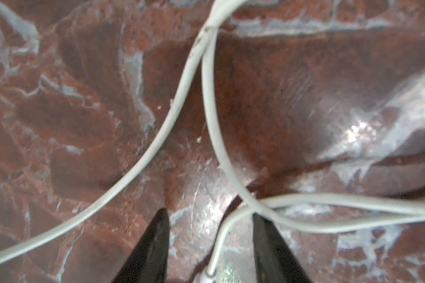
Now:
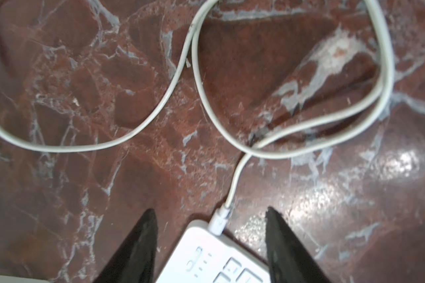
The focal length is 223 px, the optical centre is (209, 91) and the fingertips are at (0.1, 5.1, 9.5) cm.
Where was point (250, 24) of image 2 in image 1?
[288, 45]
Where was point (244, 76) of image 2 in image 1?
[273, 128]
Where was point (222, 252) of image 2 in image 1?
out of view
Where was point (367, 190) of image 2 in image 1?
out of view
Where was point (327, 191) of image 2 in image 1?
[385, 278]
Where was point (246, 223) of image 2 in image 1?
out of view
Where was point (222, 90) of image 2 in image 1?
[235, 149]
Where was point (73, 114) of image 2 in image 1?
out of view
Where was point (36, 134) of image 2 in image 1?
out of view
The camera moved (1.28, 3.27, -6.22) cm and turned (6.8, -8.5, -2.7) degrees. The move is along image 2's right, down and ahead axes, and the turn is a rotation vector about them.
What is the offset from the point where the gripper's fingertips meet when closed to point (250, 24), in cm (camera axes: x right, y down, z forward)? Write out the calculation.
Same point in image 1: (288, 45)
Lens distortion: small
With the camera's turn undone = (288, 45) rotated by (-6.8, 8.5, 2.7) degrees = (327, 75)
Parallax in x = 327 - 250 = 77 px
Pixels from centre = 327 - 209 = 118 px
Depth = (focal length × move right - pixels from centre × move ahead) / parallax = (223 × 1.28 - 118 × (-6.22)) / 77 = (285.44 - (-733.96)) / 77 = 1019.4 / 77 = 13.2 cm
Right of the camera ≈ 2.4 cm
Down from the camera ≈ -3.7 cm
From the fingertips = (right, down, depth) - fingertips = (2.4, -3.7, 13.2) - (0.1, 5.1, 9.5) = (2.3, -8.8, 3.7) cm
Would the fingertips close on that exact spot? no
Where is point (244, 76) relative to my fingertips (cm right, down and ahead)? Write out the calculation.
Same point in image 1: (273, 128)
Lens distortion: small
With the camera's turn undone = (273, 128) rotated by (-6.8, 8.5, 2.7) degrees = (311, 163)
Parallax in y = 163 - 76 = 87 px
Pixels from centre = 163 - 91 = 72 px
Depth = (focal length × move down - pixels from centre × move ahead) / parallax = (223 × 3.27 - 72 × (-6.22)) / 87 = (729.21 - (-447.84)) / 87 = 1177.05 / 87 = 13.5 cm
Right of the camera = (x - centre x) × depth / focal length = (244 - 209) × 13.5 / 223 = 2.1 cm
Down from the camera = (y - centre y) × depth / focal length = (76 - 91) × 13.5 / 223 = -0.9 cm
From the fingertips = (right, down, depth) - fingertips = (2.1, -0.9, 13.5) - (0.1, 5.1, 9.5) = (2.0, -6.0, 4.0) cm
Would the fingertips close on that exact spot? no
